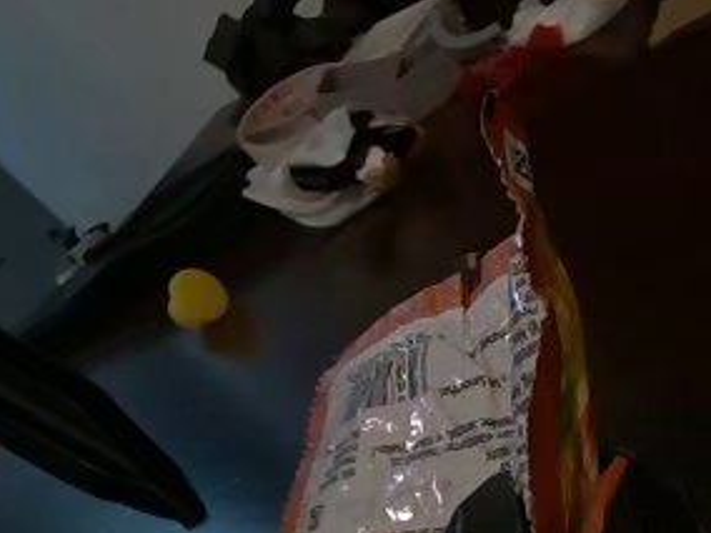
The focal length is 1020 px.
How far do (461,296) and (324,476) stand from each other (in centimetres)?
3.6

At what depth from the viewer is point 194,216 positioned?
633 millimetres

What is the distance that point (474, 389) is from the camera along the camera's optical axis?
13.8 centimetres

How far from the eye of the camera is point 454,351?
146mm

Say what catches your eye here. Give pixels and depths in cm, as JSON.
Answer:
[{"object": "orange snack wrapper", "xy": [424, 449], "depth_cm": 14.1}]

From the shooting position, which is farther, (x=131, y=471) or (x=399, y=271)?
(x=399, y=271)

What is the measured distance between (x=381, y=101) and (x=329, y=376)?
1.322ft

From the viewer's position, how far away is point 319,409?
17.3 centimetres

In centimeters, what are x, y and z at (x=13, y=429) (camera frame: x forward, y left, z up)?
(24.0, 7.7, -3.7)

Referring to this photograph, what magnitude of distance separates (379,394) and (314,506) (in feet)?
0.066

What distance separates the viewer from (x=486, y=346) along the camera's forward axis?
5.51 inches

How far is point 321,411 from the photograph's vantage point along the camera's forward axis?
0.171 meters

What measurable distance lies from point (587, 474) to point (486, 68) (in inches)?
16.91

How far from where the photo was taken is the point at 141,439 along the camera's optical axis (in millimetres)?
244

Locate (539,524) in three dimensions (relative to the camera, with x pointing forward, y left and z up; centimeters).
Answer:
(9.2, -1.7, -2.4)

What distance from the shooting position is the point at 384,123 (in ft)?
1.670

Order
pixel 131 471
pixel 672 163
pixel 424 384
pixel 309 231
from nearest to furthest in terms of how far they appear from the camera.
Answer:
pixel 424 384, pixel 131 471, pixel 672 163, pixel 309 231
